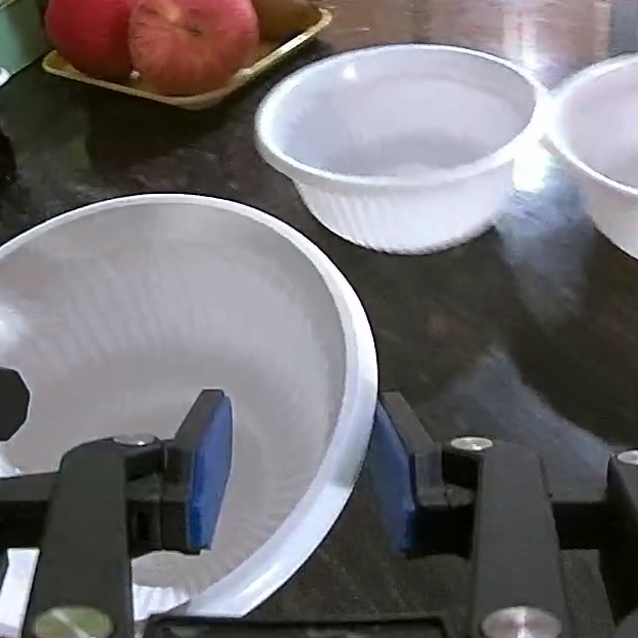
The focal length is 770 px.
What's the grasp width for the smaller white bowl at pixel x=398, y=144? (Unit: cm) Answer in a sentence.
I'd estimate 10.8 centimeters.
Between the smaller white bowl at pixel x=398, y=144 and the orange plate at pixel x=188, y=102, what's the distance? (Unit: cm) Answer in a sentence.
I'd say 15.2 centimeters.
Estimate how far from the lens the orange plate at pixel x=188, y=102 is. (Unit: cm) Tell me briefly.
47.7 centimeters, roughly.
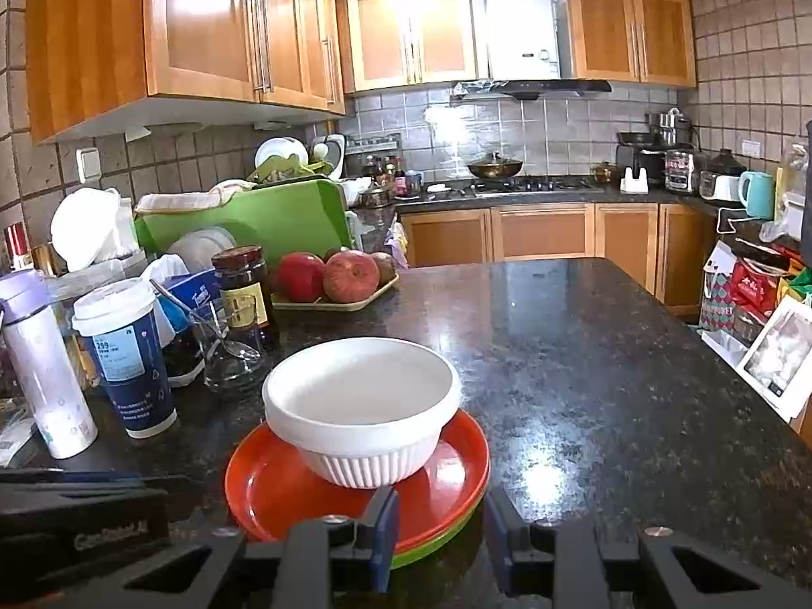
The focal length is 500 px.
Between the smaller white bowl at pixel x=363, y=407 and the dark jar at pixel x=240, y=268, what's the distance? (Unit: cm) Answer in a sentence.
I'd say 31.5 centimeters.
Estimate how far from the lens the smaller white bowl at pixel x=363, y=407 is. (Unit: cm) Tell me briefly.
37.7 centimeters, roughly.
